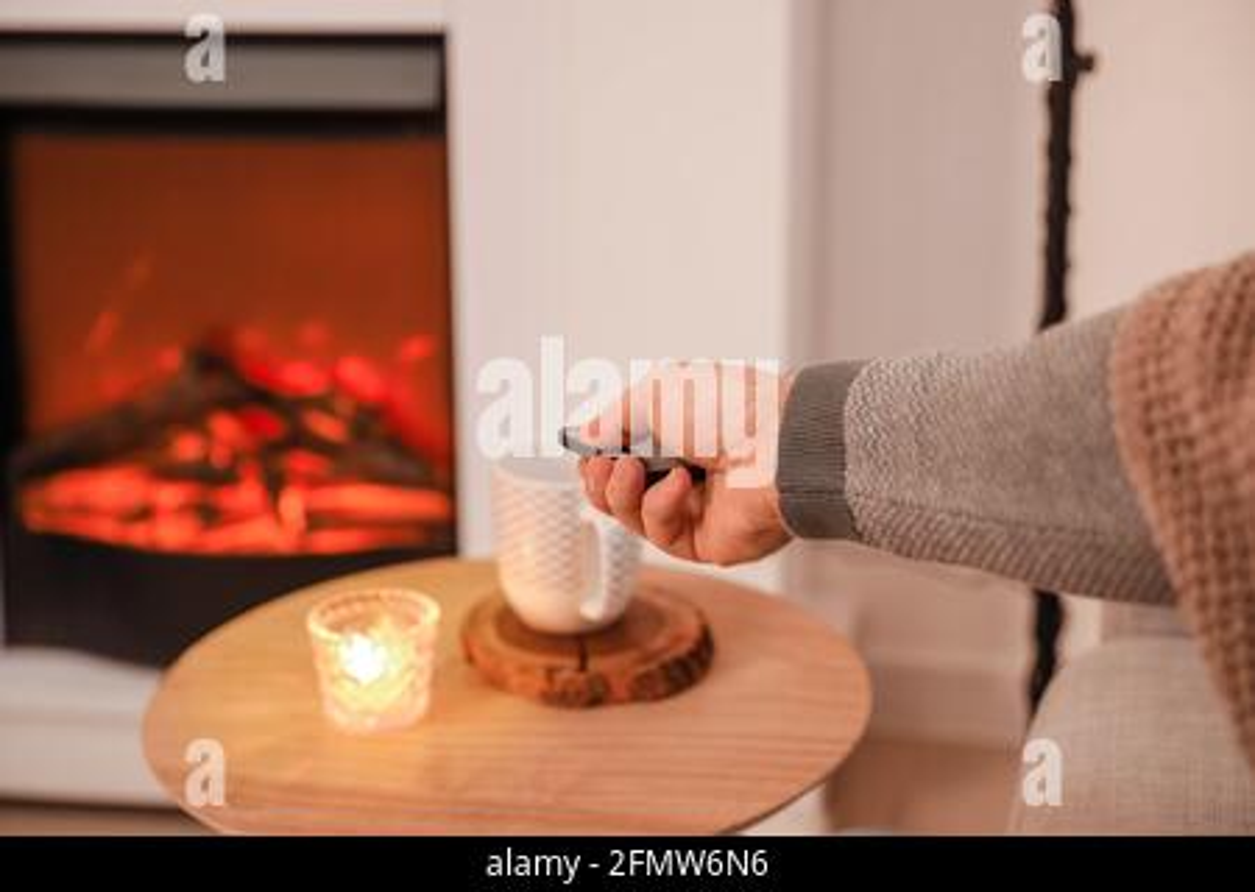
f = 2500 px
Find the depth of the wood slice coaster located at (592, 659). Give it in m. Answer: Close to 1.56 meters.
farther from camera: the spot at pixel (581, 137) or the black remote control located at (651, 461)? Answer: The spot at pixel (581, 137) is farther.
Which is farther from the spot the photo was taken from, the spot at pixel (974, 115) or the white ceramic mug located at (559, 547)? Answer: The farther one is the spot at pixel (974, 115).
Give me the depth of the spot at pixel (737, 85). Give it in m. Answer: About 2.11 meters.
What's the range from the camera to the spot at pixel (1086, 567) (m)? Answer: It's roughly 1.24 meters from the lens.
